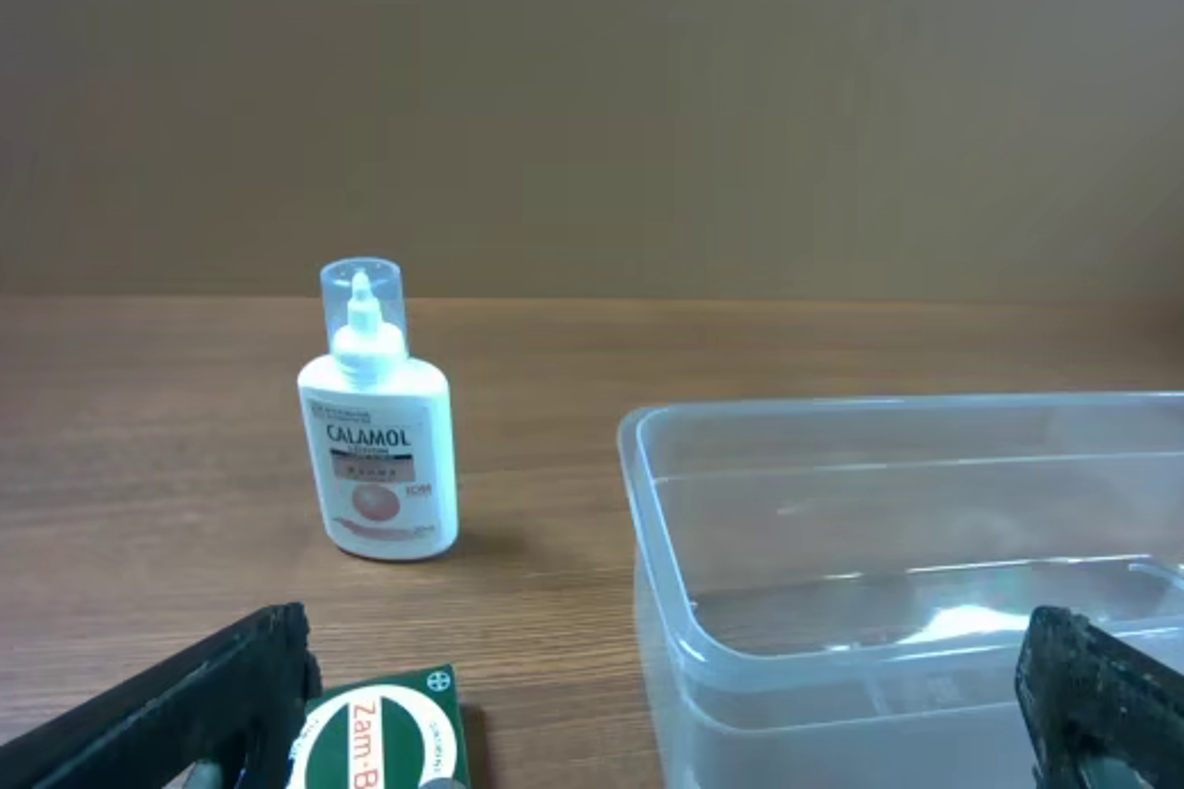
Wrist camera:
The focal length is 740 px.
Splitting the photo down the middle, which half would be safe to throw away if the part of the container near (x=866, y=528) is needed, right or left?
Left

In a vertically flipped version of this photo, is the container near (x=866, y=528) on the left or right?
Right

